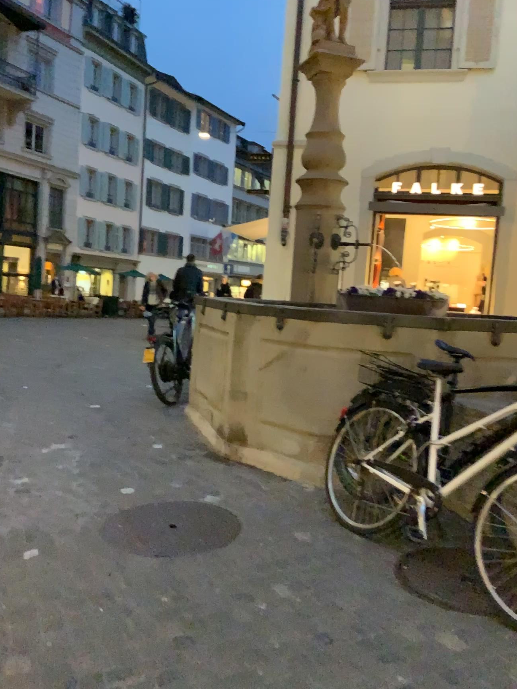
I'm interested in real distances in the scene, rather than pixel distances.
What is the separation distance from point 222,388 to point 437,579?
2.18 metres

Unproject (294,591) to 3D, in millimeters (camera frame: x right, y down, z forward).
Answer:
(147, 1017, 2640)

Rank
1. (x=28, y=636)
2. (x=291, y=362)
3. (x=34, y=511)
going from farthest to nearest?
(x=291, y=362), (x=34, y=511), (x=28, y=636)

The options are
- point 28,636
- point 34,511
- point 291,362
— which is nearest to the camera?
point 28,636

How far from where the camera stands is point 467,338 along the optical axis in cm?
392

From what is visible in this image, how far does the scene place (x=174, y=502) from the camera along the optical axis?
3.59m

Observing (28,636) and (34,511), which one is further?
(34,511)

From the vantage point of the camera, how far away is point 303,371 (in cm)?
411

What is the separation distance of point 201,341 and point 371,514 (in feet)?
6.57

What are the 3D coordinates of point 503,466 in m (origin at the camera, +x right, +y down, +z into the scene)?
(1.08, 0.54, 2.81)

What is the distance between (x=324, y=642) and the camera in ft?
7.55

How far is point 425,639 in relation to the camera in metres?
2.33

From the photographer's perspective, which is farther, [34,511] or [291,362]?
[291,362]

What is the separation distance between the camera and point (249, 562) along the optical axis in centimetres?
290

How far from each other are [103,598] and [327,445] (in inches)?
70.9

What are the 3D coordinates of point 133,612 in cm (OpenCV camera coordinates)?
(-48, 102, 245)

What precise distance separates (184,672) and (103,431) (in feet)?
10.2

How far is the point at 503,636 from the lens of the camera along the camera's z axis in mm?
2369

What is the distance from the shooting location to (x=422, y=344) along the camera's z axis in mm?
3879

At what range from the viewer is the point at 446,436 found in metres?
2.99

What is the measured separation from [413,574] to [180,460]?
1.98 m

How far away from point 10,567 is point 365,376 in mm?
2144
